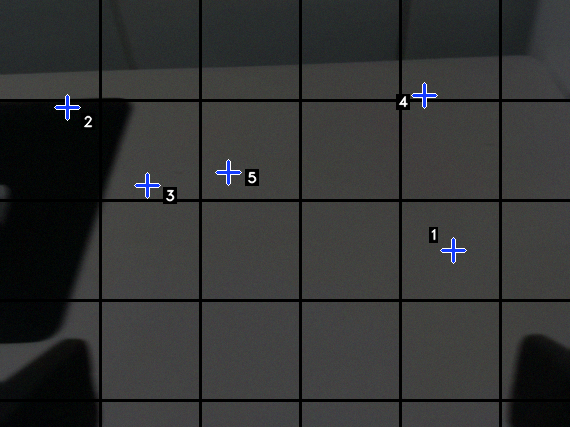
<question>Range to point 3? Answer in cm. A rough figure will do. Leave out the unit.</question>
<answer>52</answer>
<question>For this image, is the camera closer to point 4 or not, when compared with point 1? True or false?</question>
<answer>false</answer>
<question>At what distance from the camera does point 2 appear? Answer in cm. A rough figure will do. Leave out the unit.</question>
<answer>60</answer>
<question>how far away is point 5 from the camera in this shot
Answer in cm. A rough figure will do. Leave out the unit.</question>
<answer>53</answer>
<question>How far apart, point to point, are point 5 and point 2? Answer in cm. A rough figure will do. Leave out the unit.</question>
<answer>21</answer>
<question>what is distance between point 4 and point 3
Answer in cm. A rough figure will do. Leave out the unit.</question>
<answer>32</answer>
